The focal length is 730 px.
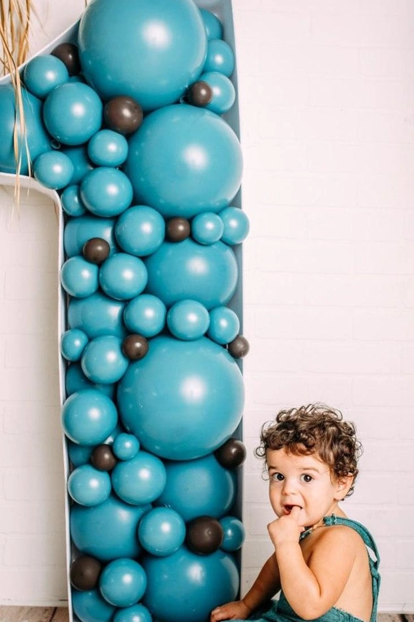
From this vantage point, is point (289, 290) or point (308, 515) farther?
point (289, 290)

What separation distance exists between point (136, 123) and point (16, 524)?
1166 millimetres

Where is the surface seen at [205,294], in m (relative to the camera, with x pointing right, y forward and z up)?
(0.00, 1.70, 0.04)

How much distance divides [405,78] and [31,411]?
1416mm

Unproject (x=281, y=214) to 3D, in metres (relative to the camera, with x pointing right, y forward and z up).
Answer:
(0.21, 2.08, 0.27)

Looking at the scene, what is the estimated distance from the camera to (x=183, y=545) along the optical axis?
5.53ft

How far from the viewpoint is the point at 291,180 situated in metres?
2.09

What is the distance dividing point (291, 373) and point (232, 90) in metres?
0.78

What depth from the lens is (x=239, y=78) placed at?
2.08 metres

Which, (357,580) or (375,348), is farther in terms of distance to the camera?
(375,348)

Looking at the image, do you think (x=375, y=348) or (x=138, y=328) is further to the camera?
(x=375, y=348)

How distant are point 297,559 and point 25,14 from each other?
1.56m

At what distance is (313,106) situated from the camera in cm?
208

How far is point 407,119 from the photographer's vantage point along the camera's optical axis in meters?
2.09

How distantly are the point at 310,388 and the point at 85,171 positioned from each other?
2.84ft

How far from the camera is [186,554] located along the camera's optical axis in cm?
167

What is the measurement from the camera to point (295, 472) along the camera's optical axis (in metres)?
1.54

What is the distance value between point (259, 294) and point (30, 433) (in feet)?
2.50

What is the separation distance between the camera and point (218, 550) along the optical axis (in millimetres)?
1711

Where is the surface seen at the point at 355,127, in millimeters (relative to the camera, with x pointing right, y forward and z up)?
(420, 2091, 519)

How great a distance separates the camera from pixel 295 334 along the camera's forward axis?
81.9 inches
